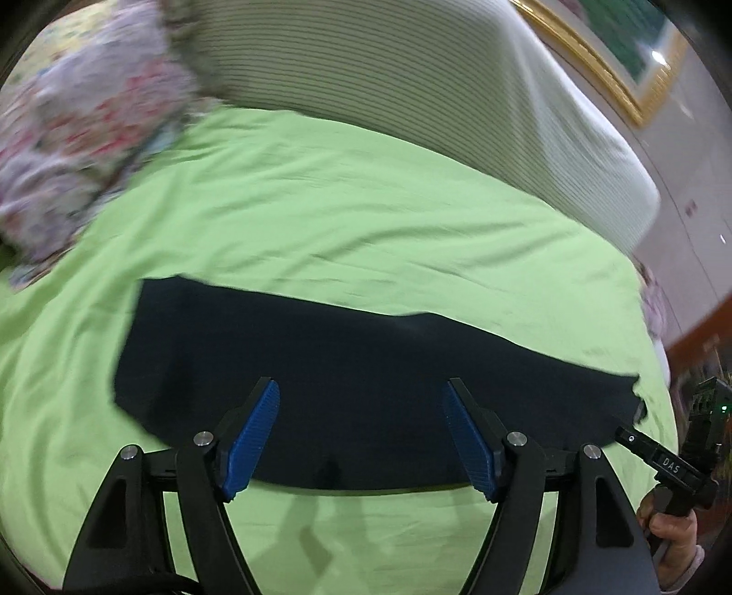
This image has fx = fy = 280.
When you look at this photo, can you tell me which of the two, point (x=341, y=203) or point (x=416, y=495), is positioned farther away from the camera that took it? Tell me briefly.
The farther one is point (x=341, y=203).
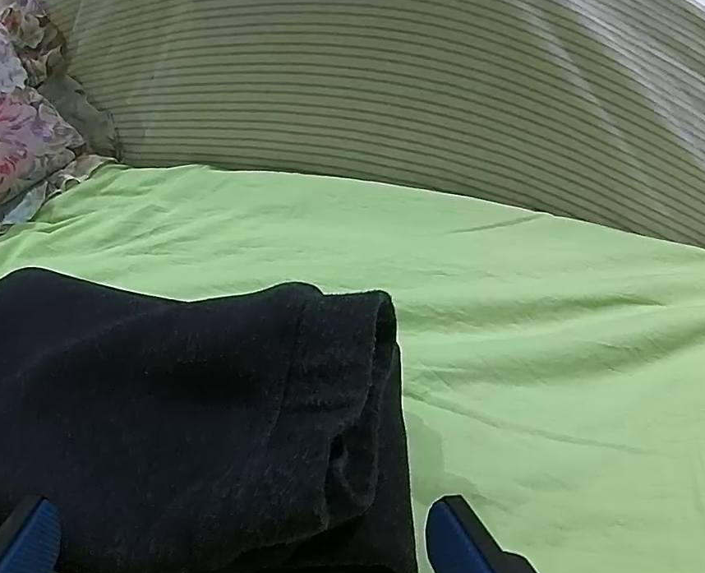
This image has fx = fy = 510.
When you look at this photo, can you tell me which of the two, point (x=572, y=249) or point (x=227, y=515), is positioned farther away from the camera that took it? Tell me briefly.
The farther one is point (x=572, y=249).
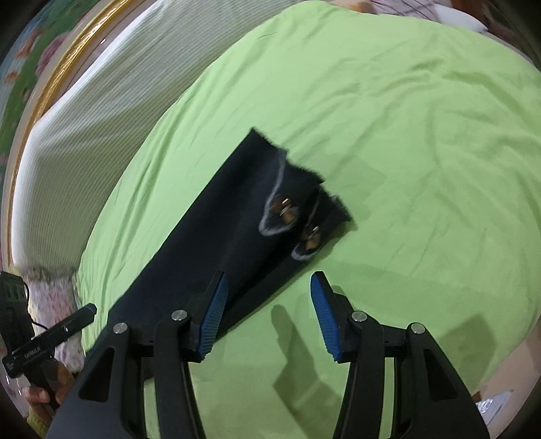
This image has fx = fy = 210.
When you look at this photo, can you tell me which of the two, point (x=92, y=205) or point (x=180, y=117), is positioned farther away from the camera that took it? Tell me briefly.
The farther one is point (x=92, y=205).
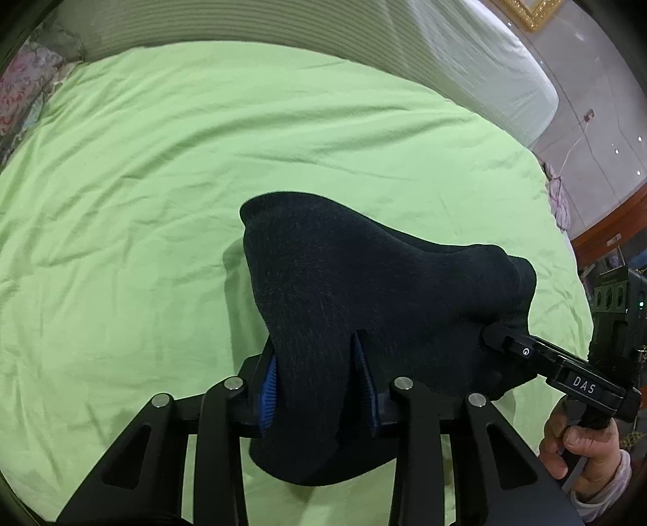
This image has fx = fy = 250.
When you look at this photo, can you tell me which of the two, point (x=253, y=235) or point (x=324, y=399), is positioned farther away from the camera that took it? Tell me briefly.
The farther one is point (x=253, y=235).
